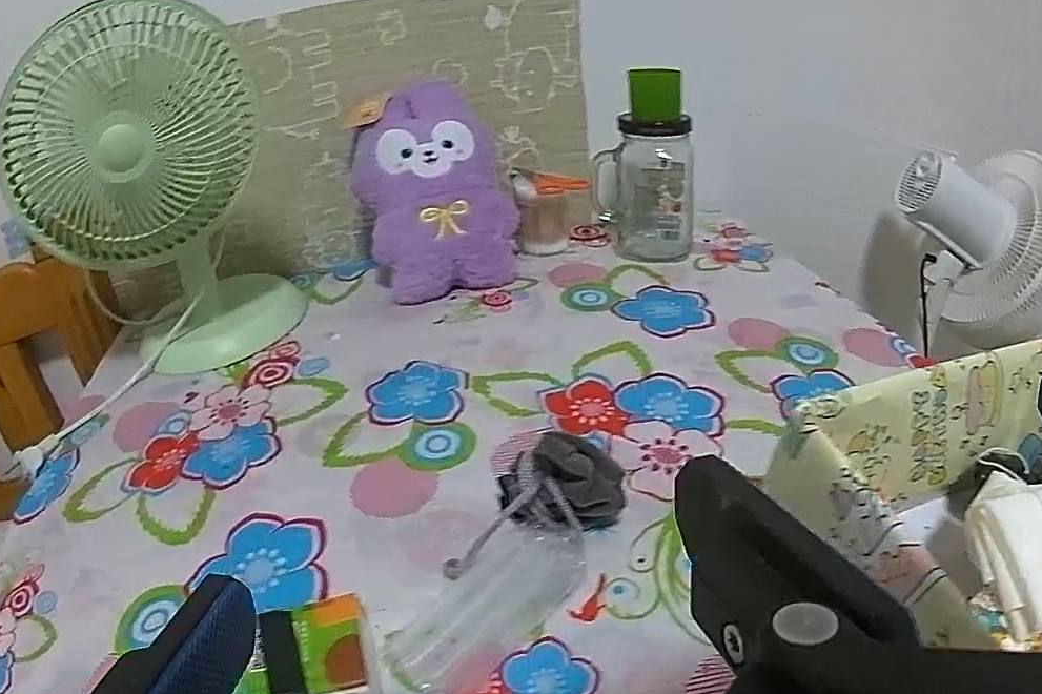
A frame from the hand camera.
Input: right or left: where does the green lid have to go to get to the purple plush toy? Answer in JSON.
Output: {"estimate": "left"}
Input: Does the purple plush toy come in narrower than 0.07 meters? Answer in JSON.
Output: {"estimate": false}
Input: Image-space vertical direction of the purple plush toy relative to the green lid: up or down? Answer in JSON.
Output: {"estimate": "down"}
Input: Which is it for the green desk fan to reach the purple plush toy: farther from the camera, or closer to it? Answer in JSON.
Output: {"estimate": "farther"}
Input: Looking through the camera, how would the green lid at pixel (655,90) have to move, left/right, up/down and forward/back, to end up at the green desk fan at pixel (123,143)? I need it in m. Positive means right and up and forward. Answer in JSON.
Output: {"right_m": -0.402, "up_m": -0.106, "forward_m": -0.177}
